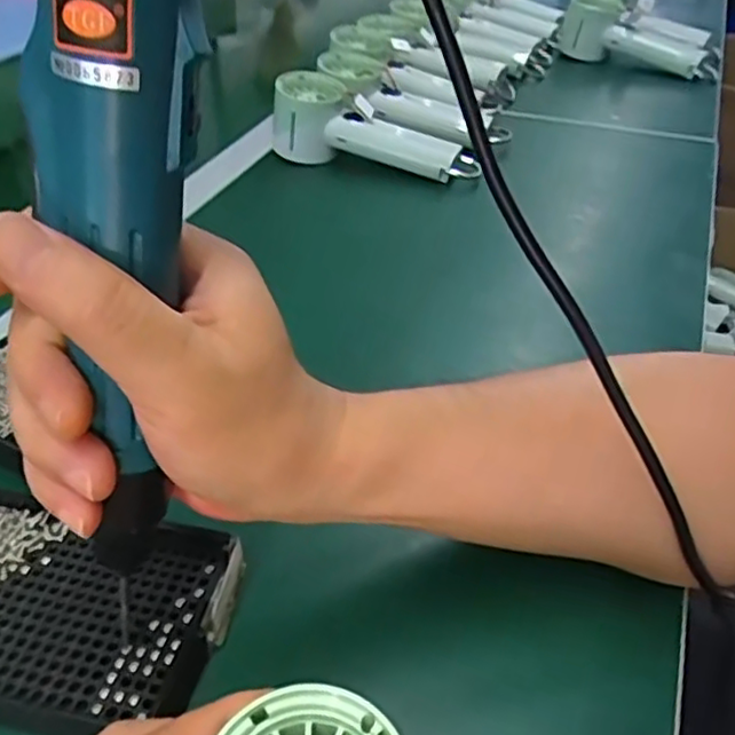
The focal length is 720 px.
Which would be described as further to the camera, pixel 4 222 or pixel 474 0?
pixel 474 0

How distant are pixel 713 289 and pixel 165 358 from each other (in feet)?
4.074

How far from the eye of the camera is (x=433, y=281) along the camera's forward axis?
752 mm

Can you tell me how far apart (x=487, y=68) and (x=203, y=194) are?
32.7 centimetres

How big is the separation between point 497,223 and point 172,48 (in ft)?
1.661

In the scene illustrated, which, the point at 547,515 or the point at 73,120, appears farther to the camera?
the point at 547,515

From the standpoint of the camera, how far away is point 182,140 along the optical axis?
0.627ft

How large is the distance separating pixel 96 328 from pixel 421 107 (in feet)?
1.825

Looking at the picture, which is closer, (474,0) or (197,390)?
(197,390)

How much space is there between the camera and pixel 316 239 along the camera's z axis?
764mm

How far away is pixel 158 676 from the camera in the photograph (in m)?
0.277

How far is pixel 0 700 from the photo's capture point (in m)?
0.270

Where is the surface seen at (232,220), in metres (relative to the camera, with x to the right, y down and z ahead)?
(-0.144, -0.158, 0.771)

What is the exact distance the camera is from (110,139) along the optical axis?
18.3 centimetres

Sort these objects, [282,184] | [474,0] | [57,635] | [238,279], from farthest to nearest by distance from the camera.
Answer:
[474,0], [282,184], [57,635], [238,279]

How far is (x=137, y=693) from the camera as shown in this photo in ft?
0.890

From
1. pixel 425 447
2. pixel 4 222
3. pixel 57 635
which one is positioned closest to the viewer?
pixel 4 222

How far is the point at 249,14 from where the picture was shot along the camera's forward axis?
228.5 centimetres

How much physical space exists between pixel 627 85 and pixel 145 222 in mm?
800

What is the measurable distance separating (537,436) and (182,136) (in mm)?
166

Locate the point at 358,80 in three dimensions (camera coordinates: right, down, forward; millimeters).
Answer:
(-8, -273, 685)

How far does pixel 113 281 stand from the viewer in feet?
0.612

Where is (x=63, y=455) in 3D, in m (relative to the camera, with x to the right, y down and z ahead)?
(-0.090, 0.026, 0.212)
